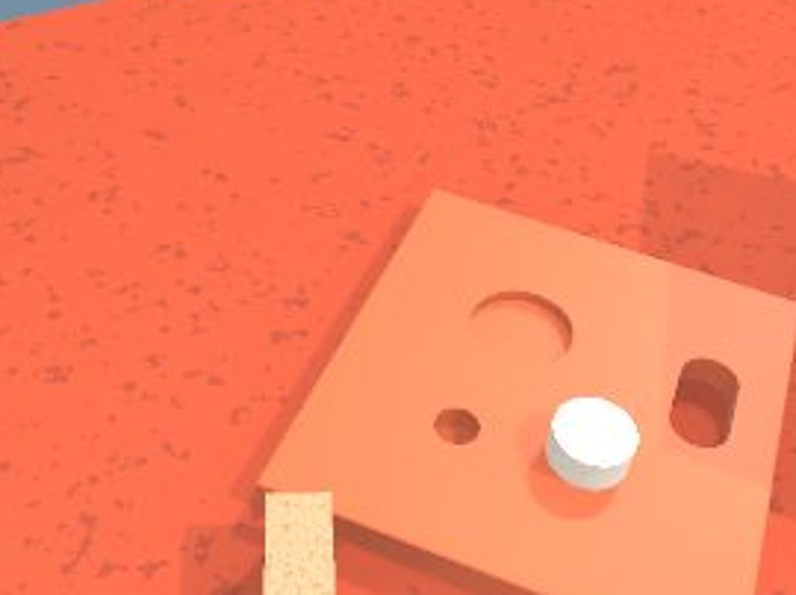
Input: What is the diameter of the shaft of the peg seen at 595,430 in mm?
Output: about 22 mm
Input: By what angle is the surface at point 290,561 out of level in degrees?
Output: about 0 degrees
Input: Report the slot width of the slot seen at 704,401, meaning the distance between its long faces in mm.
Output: about 17 mm
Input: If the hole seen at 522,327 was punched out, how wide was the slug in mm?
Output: about 30 mm
